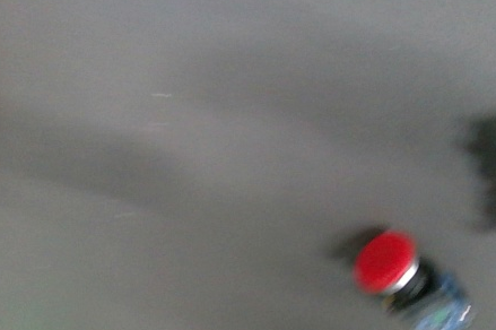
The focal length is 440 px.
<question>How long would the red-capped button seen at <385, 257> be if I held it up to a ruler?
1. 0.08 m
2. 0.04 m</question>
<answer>2.</answer>
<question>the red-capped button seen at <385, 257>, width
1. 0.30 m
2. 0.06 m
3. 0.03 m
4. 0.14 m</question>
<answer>3.</answer>
